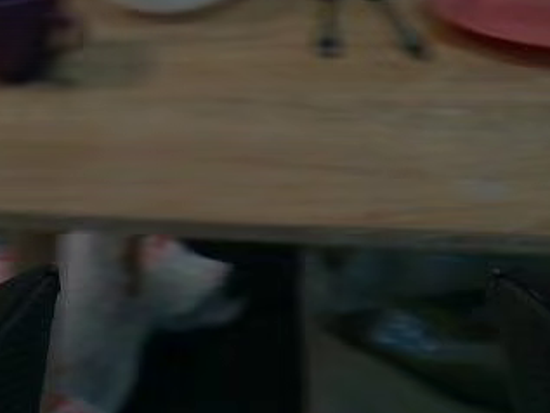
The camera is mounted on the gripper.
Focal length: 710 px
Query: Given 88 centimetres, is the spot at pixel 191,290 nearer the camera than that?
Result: no
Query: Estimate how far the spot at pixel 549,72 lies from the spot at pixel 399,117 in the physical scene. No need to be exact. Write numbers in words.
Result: eleven centimetres
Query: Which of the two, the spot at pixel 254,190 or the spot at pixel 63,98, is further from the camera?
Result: the spot at pixel 63,98
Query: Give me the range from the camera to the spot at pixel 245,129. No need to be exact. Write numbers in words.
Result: thirty-nine centimetres
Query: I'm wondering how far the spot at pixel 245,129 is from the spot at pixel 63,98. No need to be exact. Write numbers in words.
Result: twelve centimetres
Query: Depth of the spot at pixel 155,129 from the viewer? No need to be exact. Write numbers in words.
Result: thirty-nine centimetres
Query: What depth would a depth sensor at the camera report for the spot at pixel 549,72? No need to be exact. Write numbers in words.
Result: forty-four centimetres
